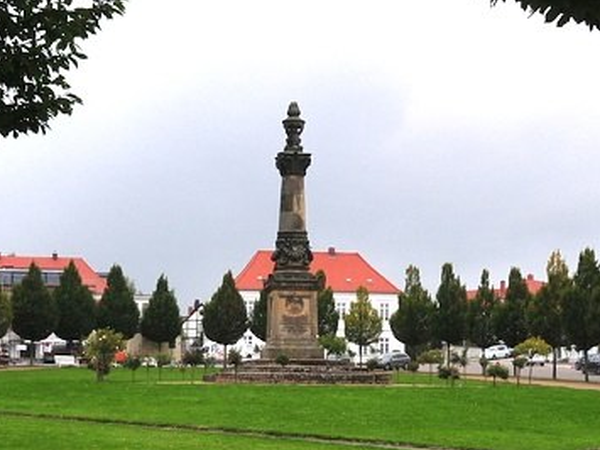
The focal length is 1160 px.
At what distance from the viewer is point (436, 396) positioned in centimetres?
3965

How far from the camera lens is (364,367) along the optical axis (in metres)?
50.4

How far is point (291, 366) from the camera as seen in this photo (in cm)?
4859

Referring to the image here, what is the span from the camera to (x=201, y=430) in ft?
84.5

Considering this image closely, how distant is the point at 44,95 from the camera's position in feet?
21.8

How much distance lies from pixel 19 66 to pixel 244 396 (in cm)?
3202

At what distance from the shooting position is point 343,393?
4037 centimetres

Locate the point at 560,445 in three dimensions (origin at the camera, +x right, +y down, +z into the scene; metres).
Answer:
(5.40, 4.57, 23.64)

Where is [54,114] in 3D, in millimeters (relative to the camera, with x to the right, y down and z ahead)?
(-1393, -621, 6703)

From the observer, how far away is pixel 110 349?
169 feet

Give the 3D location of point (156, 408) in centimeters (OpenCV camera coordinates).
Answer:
(-403, 516, 3229)

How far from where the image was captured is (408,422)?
28914mm

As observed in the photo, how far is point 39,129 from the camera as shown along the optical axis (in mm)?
6654
